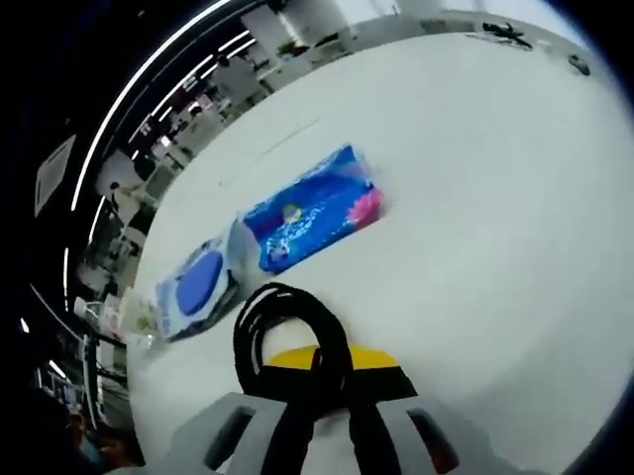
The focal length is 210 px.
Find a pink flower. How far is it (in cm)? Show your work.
Position in the image: (364, 212)
Opposite edges: (349, 222), (381, 199)
Apparent span = sqrt((381 - 349)^2 + (222 - 199)^2) = 39 px
Actual span: about 3.4 cm
Distance = focal length * actual span / apparent span = 210 * 3.4 / 39 = 18.3 cm
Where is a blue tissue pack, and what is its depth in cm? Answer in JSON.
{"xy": [333, 200], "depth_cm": 19.7}
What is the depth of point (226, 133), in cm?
69.9
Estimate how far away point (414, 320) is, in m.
0.123
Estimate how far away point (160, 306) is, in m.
0.252
